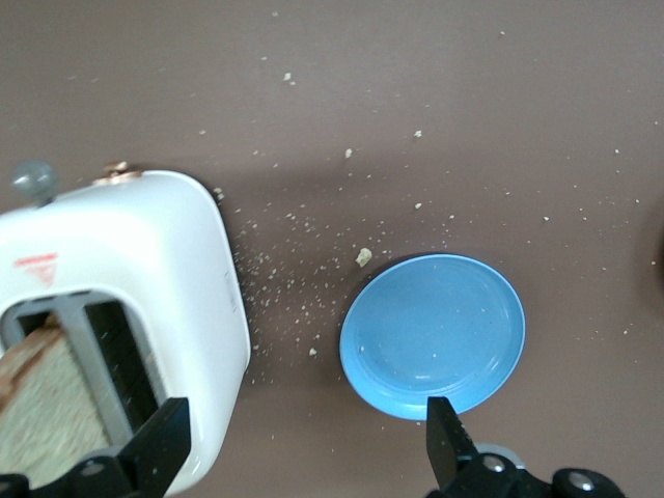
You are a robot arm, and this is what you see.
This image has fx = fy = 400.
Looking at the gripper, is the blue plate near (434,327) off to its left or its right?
right
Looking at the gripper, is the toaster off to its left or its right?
left
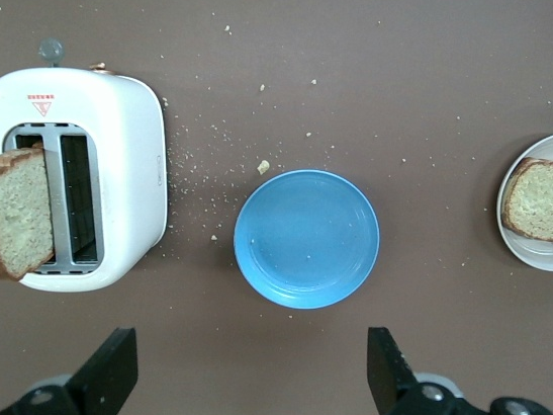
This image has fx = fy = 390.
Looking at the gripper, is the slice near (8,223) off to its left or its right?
left
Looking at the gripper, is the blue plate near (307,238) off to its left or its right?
right
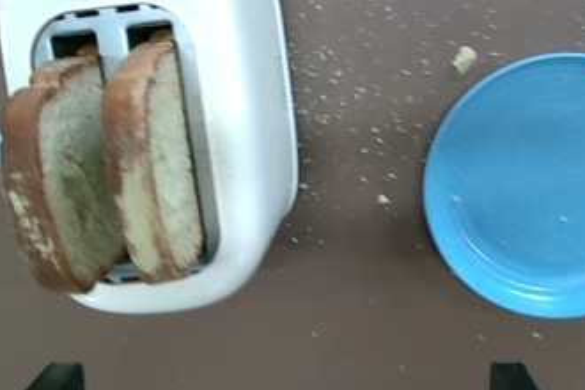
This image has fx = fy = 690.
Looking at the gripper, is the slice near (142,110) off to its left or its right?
left
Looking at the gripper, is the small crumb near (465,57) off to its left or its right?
right
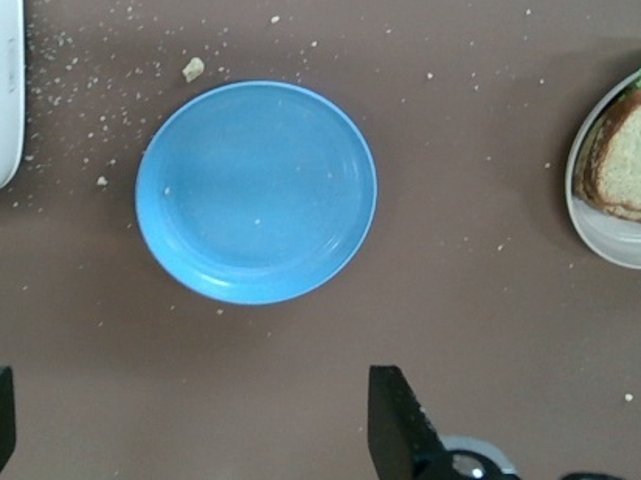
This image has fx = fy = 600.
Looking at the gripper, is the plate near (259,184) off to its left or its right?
right
